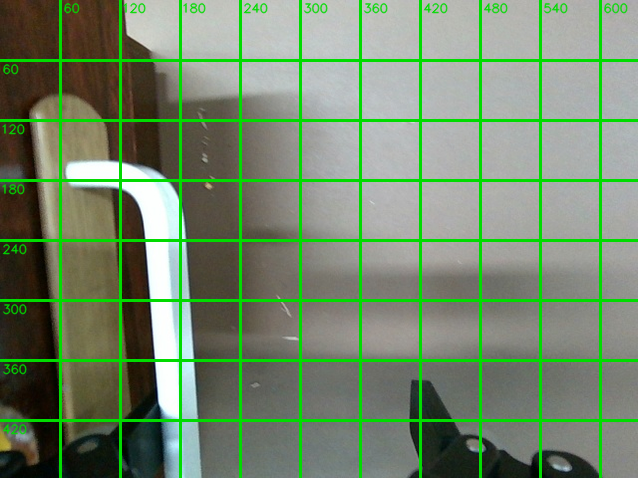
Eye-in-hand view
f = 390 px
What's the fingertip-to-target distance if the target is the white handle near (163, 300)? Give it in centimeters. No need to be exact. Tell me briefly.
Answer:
Looks like 7 cm.
